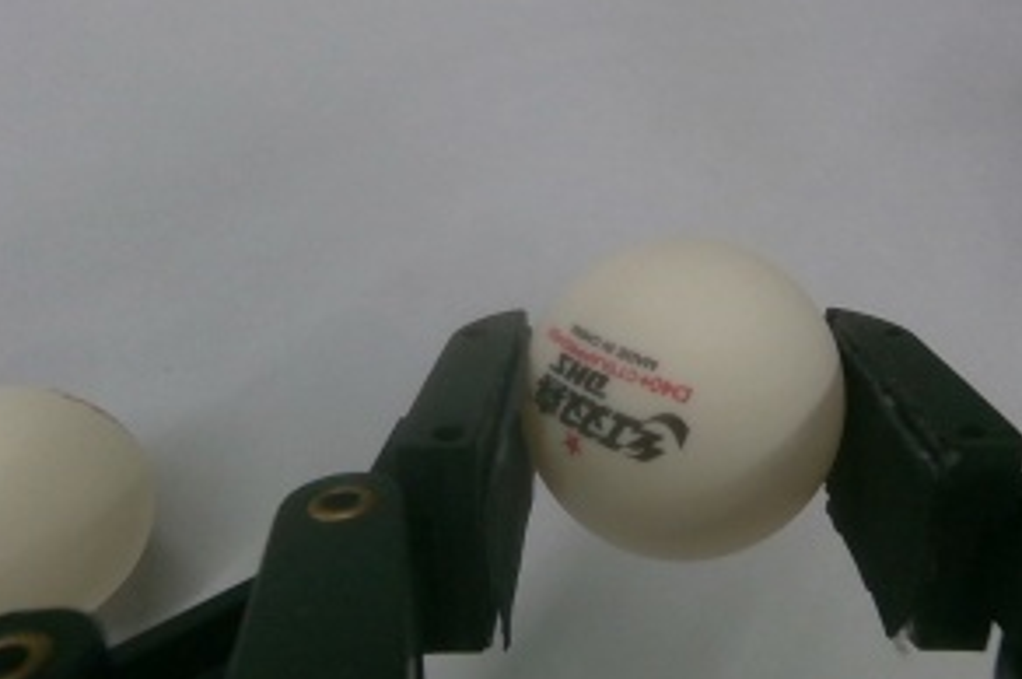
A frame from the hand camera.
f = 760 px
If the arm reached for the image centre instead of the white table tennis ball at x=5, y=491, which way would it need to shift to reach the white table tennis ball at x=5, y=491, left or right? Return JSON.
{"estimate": "left"}
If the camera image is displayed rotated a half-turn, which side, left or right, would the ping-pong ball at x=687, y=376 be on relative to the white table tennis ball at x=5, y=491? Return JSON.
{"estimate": "left"}
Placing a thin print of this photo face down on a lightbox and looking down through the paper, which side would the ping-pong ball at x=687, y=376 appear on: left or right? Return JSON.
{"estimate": "left"}
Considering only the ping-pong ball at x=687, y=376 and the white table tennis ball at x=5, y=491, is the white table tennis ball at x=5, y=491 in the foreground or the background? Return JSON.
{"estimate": "the background"}
